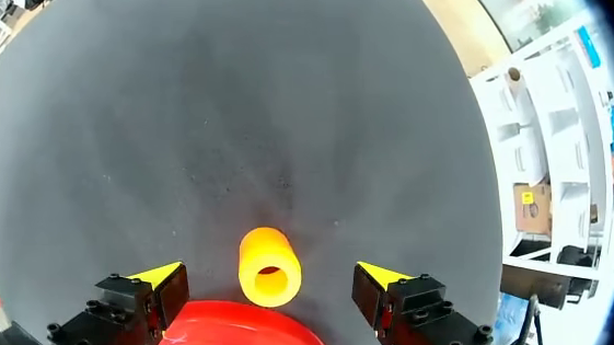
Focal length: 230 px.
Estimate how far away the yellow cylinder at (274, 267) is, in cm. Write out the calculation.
Physical size ≈ 2.7 cm
Edges: (239, 267), (300, 267)
Apparent size = 300 - 239 = 61 px
Depth = focal length · physical size / apparent size = 230 · 2.7 / 61 = 10.2 cm
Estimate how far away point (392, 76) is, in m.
0.16
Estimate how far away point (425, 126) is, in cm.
16.2
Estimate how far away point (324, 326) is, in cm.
14.6
